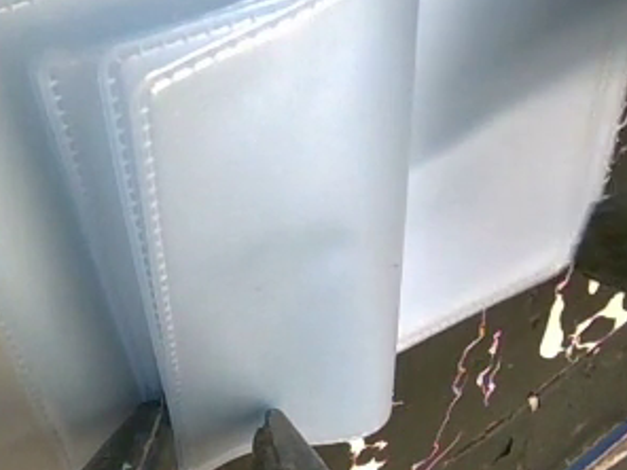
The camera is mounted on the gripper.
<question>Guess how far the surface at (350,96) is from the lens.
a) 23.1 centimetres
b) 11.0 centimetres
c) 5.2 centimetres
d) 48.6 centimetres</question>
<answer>b) 11.0 centimetres</answer>
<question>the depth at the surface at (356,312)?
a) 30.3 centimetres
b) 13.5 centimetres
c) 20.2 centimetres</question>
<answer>b) 13.5 centimetres</answer>
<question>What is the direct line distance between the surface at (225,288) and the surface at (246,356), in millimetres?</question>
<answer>15 millimetres</answer>
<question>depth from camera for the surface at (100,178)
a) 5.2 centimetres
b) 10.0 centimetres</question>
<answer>b) 10.0 centimetres</answer>
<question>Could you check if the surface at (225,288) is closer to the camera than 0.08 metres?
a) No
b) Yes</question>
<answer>a) No</answer>
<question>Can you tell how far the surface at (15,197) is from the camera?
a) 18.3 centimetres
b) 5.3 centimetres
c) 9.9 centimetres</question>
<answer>c) 9.9 centimetres</answer>
